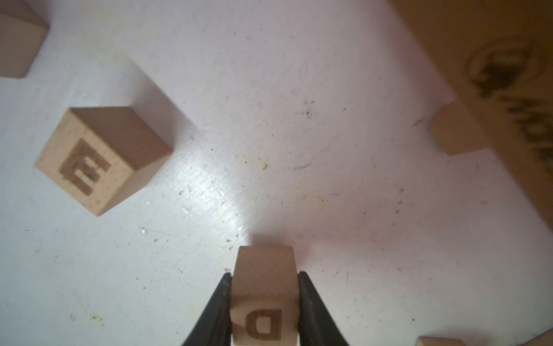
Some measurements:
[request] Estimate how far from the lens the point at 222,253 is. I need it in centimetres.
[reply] Roughly 12.0 cm.
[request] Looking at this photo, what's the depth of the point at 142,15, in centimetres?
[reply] Roughly 8.5 cm.
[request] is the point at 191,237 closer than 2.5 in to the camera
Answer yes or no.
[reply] No.
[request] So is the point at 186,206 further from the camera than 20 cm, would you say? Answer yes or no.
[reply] No.
